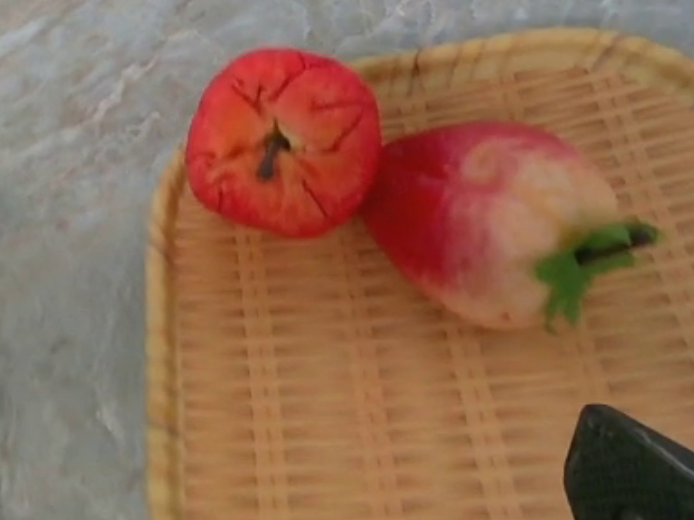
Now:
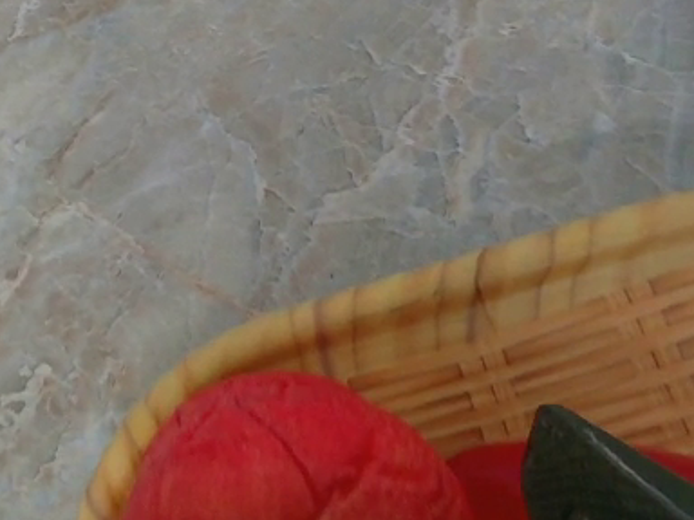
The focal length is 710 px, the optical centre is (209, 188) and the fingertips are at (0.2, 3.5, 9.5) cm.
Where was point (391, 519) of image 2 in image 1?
[336, 78]
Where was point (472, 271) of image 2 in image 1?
[414, 55]
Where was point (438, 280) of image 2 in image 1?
[394, 57]
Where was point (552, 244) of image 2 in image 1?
[460, 47]
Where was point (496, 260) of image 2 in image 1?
[427, 51]
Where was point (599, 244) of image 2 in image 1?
[486, 48]
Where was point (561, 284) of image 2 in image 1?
[465, 67]
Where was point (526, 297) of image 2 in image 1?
[444, 73]
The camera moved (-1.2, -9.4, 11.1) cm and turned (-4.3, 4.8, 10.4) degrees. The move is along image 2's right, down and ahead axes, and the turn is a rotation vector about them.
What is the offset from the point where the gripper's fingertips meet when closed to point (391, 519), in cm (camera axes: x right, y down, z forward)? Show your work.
In image 1: (336, 78)
Lens distortion: small
Corrected for the turn = (336, 78) rotated by (4.3, -4.8, -10.4) degrees = (250, 8)
Parallax in y = 8 - 519 = -511 px
Pixels from centre = 8 - 188 = -180 px
Depth = (focal length * move down - pixels from centre * move ahead) / parallax = (710 * (-9.4) - (-180) * 11.1) / (-511) = (-6674 - (-1998)) / (-511) = -4676 / (-511) = 9.2 cm
Right of the camera = (x - centre x) * depth / focal length = (391 - 209) * 9.2 / 710 = 2.4 cm
Down from the camera = (y - centre y) * depth / focal length = (519 - 188) * 9.2 / 710 = 4.3 cm
From the fingertips = (right, down, depth) - fingertips = (2.4, 4.3, 9.2) - (0.2, 3.5, 9.5) = (2.2, 0.8, -0.3) cm
Is that point where the fingertips would close? maybe
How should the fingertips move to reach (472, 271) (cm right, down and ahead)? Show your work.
In image 1: (414, 55)
Lens distortion: small
Corrected for the turn = (414, 55) rotated by (4.3, -4.8, -10.4) degrees = (322, -27)
Parallax in y = -27 - 271 = -298 px
Pixels from centre = -27 - 188 = -215 px
Depth = (focal length * move down - pixels from centre * move ahead) / parallax = (710 * (-9.4) - (-215) * 11.1) / (-298) = (-6674 - (-2386.5)) / (-298) = -4287.5 / (-298) = 14.4 cm
Right of the camera = (x - centre x) * depth / focal length = (472 - 209) * 14.4 / 710 = 5.3 cm
Down from the camera = (y - centre y) * depth / focal length = (271 - 188) * 14.4 / 710 = 1.7 cm
From the fingertips = (right, down, depth) - fingertips = (5.3, 1.7, 14.4) - (0.2, 3.5, 9.5) = (5.1, -1.8, 4.9) cm
Is that point where the fingertips would close? no
